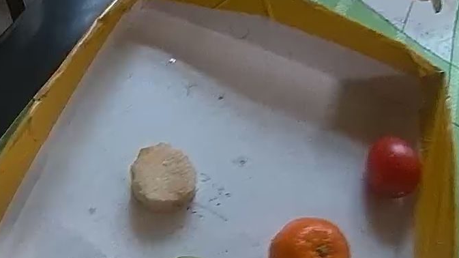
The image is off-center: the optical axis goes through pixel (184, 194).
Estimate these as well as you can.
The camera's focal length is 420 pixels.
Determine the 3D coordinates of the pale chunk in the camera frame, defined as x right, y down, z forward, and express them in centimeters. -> [-0.8, -0.4, 18.7]
